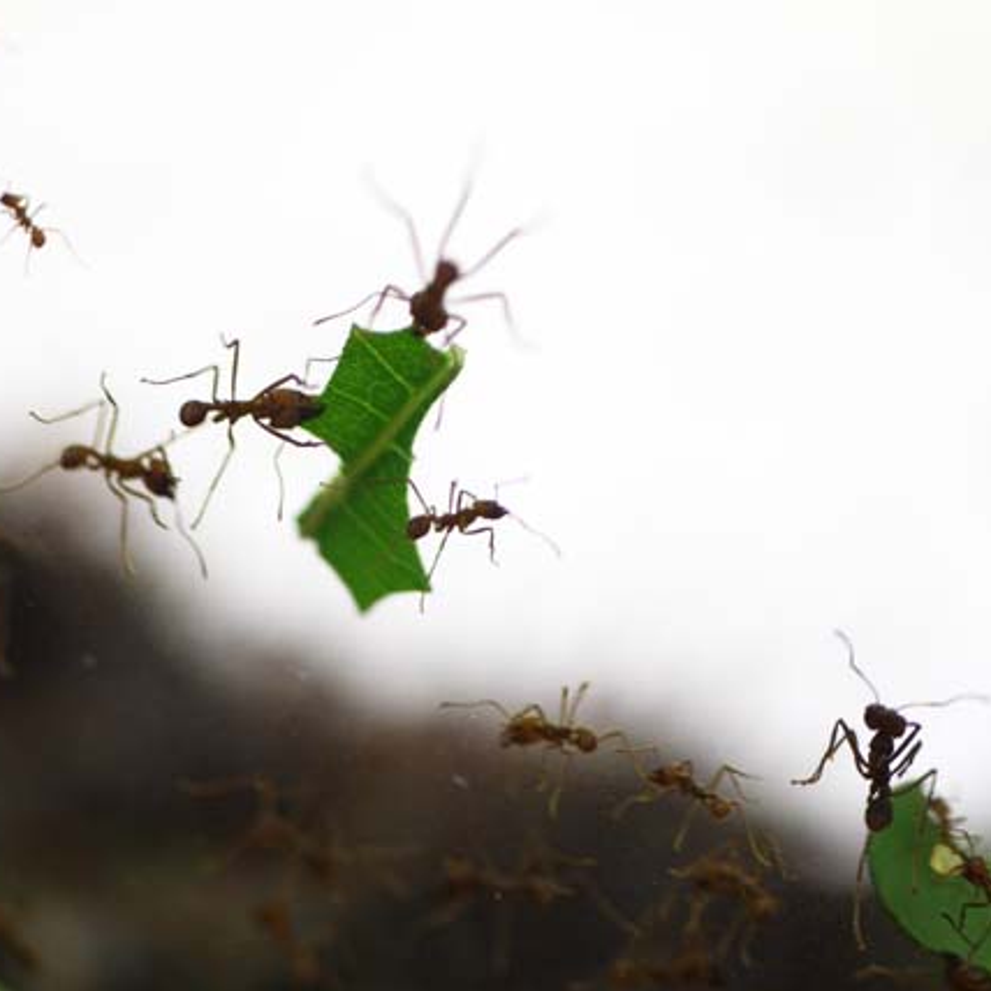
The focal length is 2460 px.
(1) Where along the depth axis is the green leaf fragment at pixel (373, 459), counting from the camera (centimeters)? Reply in plain English.
Solution: The distance from the camera to the green leaf fragment at pixel (373, 459) is 15.1 cm.
(2) Where along the depth axis is the point at (848, 320), counting from the camera (centimeters)? Reply in plain English.
Solution: The distance from the camera to the point at (848, 320) is 19.9 cm.
(3) Where along the depth axis is the point at (353, 410), counting from the camera (centimeters)? Reply in plain English.
Solution: The distance from the camera to the point at (353, 410) is 15.2 cm.
(4) Where along the depth axis is the point at (339, 153), counting from the camera (centimeters)? Reply in plain English.
Solution: The distance from the camera to the point at (339, 153) is 18.7 cm.
(5) Where along the depth axis is the point at (130, 79), counting from the camera (centimeters)? Reply in plain English.
Solution: The distance from the camera to the point at (130, 79) is 18.9 cm.
